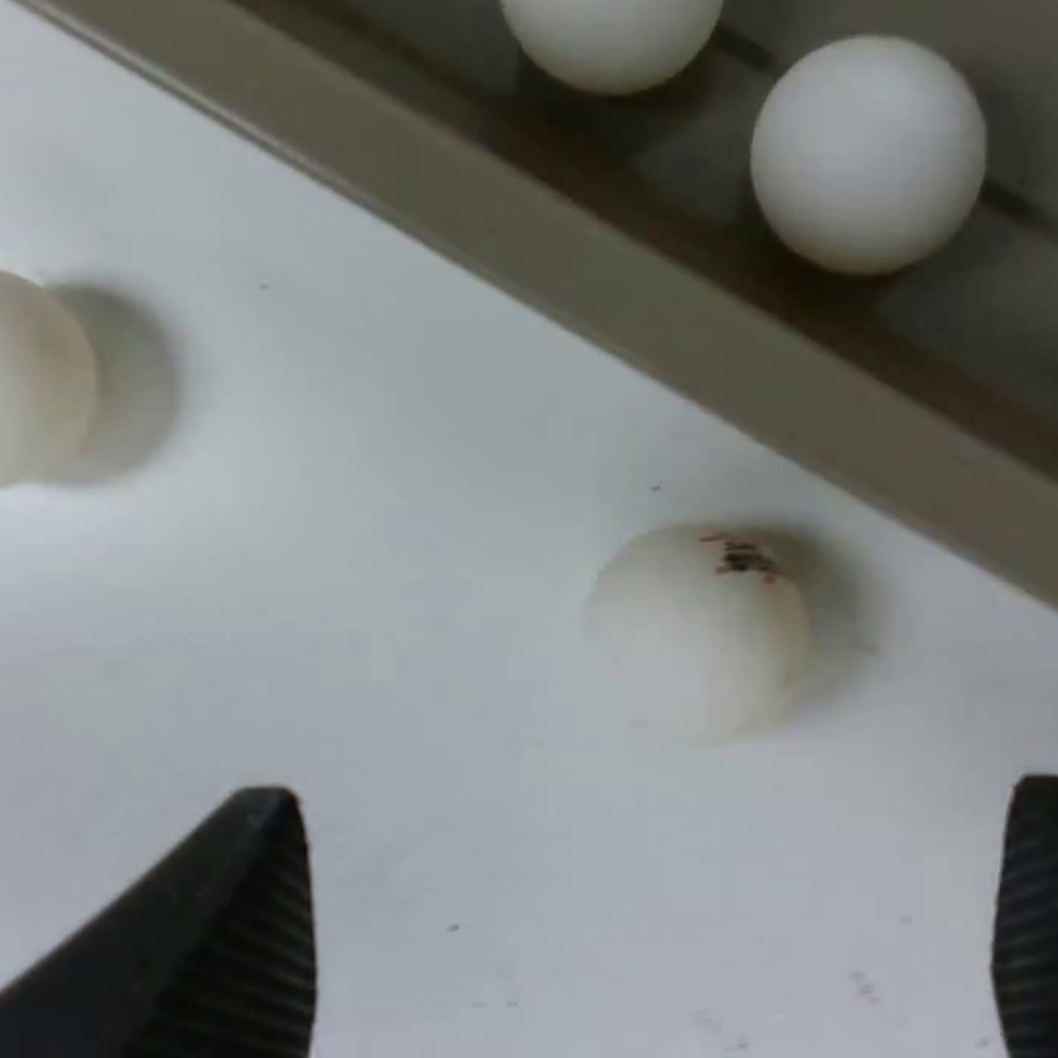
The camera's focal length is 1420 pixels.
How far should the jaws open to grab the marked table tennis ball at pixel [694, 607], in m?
0.038

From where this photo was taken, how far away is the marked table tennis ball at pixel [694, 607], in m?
0.240

